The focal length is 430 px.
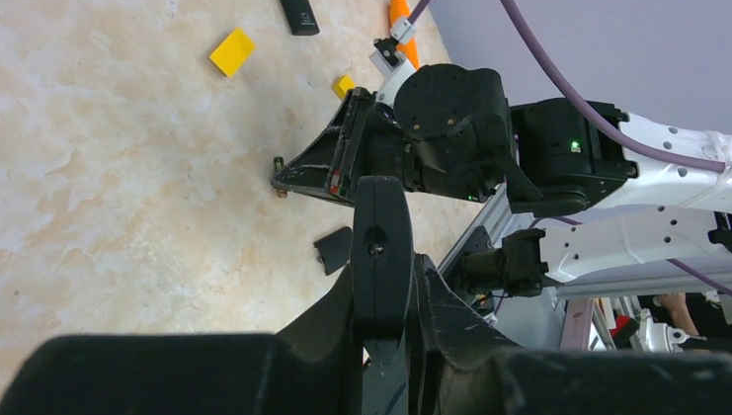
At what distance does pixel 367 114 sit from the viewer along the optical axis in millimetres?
365

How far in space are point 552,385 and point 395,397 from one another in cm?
50.8

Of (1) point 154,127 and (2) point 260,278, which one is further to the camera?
(2) point 260,278

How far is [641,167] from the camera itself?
0.948 ft

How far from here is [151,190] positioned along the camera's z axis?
1.152ft

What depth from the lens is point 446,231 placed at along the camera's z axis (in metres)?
0.656

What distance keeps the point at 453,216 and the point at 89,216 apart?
0.503 metres

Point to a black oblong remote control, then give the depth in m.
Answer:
(295, 3), 0.495 m

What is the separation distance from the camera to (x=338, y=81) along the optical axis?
1.769 ft

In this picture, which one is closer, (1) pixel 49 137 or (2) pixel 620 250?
(1) pixel 49 137

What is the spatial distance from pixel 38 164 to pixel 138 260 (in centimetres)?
9.1

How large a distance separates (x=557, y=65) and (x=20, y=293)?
782mm

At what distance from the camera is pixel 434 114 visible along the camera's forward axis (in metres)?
0.266

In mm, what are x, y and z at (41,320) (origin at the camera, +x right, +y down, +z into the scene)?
(-208, 73, 285)

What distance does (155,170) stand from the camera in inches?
14.00

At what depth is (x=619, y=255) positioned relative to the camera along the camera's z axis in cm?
46.8

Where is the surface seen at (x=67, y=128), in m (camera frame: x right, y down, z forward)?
(-0.213, -0.056, 0.317)
